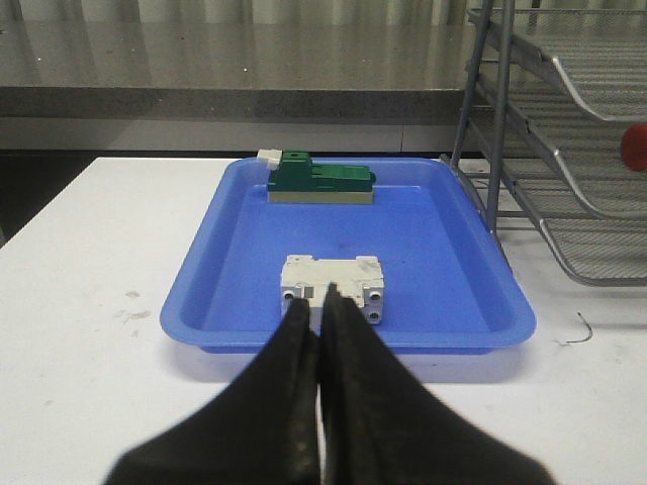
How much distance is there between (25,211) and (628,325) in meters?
0.763

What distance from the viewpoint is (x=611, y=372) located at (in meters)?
0.339

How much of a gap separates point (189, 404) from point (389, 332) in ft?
0.449

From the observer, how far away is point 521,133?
42.6 cm

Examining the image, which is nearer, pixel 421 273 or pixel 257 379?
pixel 257 379

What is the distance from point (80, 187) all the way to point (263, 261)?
0.949 ft

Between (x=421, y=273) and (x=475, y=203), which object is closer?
(x=421, y=273)

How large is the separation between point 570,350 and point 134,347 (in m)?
0.313

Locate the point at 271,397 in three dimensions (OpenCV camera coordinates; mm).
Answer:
(-8, 27, 75)

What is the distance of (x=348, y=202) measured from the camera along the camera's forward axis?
55.8 cm

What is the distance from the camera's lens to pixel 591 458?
0.283 metres

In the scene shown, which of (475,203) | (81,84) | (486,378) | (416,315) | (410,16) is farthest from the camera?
(410,16)

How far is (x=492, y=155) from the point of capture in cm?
46.0

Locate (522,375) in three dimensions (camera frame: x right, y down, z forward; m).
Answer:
(0.134, 0.105, 0.338)

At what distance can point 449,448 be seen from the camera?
6.3 cm

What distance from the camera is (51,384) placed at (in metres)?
0.329

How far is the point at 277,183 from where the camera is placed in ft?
1.807

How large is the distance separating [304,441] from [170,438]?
0.060 feet

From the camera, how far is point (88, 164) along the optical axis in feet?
2.302

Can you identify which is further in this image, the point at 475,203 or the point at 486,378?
the point at 475,203

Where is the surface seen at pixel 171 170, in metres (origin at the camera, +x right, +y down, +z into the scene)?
(-0.201, -0.065, 0.651)

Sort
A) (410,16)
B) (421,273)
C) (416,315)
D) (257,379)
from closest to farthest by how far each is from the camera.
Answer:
(257,379), (416,315), (421,273), (410,16)

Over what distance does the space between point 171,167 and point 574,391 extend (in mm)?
527
